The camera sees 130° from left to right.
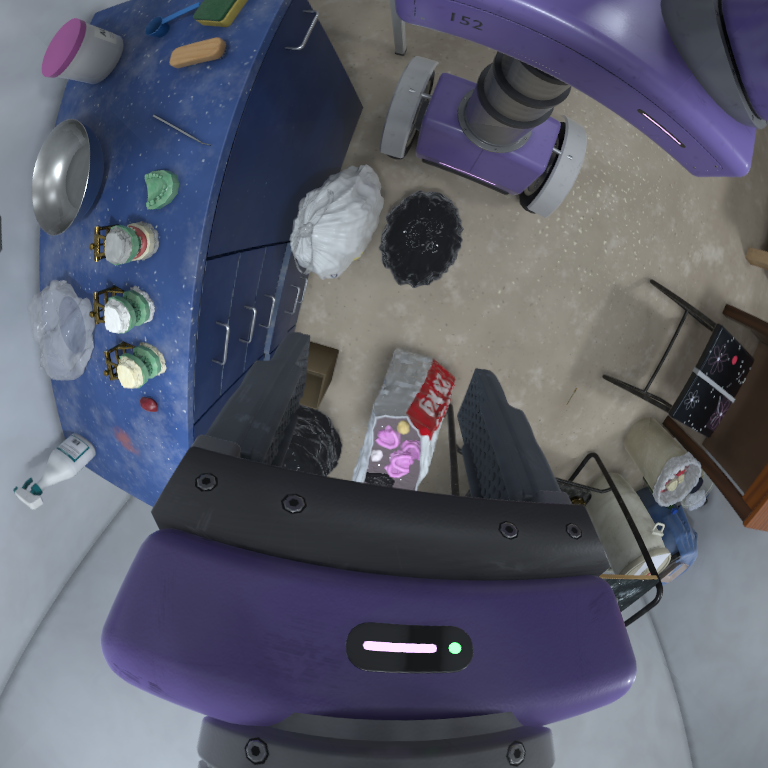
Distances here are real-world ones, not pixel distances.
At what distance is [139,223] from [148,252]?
59 millimetres

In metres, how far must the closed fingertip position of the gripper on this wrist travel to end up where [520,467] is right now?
0.076

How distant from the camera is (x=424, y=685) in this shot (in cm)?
3.4

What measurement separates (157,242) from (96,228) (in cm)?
12.1

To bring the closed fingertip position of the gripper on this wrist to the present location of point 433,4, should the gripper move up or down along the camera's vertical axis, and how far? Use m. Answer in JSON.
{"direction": "up", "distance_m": 0.314}

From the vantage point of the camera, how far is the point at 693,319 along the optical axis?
3.686ft

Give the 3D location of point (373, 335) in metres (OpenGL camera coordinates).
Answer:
(-0.041, 0.191, -1.329)

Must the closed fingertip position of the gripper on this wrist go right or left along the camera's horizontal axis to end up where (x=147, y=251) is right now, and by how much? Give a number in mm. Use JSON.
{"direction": "left", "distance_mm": 384}

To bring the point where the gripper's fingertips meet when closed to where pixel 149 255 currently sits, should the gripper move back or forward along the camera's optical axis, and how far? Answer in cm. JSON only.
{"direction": "forward", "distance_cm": 29.1}

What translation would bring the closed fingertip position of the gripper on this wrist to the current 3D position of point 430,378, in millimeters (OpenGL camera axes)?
(159, 16, -1012)

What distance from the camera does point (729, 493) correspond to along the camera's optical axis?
32.84 inches

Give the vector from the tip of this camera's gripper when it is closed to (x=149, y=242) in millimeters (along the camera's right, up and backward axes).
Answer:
(-377, 223, -265)

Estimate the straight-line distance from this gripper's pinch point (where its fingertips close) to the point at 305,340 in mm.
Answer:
41

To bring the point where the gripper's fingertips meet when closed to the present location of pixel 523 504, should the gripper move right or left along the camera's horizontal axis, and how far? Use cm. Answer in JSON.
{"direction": "right", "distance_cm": 3.0}

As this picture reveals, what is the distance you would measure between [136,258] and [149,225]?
0.059 meters

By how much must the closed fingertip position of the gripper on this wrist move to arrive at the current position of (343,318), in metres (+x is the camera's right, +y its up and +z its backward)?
(-0.161, 0.254, -1.154)

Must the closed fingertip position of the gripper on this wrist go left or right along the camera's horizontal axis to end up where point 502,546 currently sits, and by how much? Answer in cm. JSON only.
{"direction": "right", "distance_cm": 2.1}

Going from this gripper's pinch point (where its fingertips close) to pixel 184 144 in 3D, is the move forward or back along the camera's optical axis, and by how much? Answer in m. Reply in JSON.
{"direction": "forward", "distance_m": 0.213}

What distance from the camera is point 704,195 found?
0.858 m

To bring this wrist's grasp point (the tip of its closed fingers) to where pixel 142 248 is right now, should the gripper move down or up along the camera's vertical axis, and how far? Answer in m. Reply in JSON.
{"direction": "up", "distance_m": 0.212}
